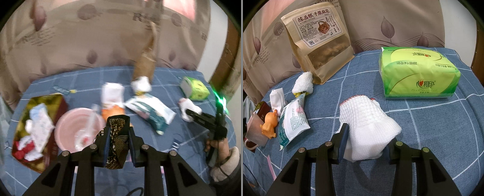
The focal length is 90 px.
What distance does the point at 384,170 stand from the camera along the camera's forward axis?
86 millimetres

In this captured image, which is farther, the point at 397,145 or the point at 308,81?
the point at 308,81

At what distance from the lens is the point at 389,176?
0.080 meters

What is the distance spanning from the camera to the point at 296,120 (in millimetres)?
131

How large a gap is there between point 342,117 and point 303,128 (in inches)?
2.88

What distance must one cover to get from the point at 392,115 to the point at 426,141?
6.4cm

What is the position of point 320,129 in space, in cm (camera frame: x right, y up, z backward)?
(-7.3, -4.7, -14.3)

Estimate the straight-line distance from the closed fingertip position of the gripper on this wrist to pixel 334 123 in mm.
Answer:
50

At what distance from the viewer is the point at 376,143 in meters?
0.083

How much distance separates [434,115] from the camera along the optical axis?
0.112 meters

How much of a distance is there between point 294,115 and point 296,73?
403 mm

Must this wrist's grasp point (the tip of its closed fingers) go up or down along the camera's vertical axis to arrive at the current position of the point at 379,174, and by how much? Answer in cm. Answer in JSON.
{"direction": "down", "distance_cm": 4.8}

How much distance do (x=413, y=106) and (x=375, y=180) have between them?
12.0cm

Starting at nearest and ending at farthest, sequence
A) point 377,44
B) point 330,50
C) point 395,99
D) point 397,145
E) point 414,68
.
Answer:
point 397,145 → point 414,68 → point 395,99 → point 330,50 → point 377,44

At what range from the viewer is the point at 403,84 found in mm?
121

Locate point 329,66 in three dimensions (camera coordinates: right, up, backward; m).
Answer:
(-0.094, 0.102, -0.236)

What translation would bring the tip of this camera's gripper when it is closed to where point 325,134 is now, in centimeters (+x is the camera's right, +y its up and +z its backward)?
(-6.1, -1.6, -0.5)

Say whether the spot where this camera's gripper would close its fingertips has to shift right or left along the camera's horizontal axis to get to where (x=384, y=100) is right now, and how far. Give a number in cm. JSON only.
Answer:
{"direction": "right", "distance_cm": 3.5}

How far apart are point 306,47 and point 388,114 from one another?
22.6 cm

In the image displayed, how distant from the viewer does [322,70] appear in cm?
22.1

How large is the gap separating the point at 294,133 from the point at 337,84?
145 millimetres

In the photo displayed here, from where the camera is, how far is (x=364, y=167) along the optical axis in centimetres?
9.3

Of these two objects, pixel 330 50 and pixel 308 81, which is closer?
pixel 308 81

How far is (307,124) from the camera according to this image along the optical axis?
132 mm

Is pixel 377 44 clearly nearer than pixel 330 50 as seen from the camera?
No

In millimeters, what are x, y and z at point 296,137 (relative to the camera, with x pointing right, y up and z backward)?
(-132, -70, -139)

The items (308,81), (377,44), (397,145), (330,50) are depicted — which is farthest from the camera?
(377,44)
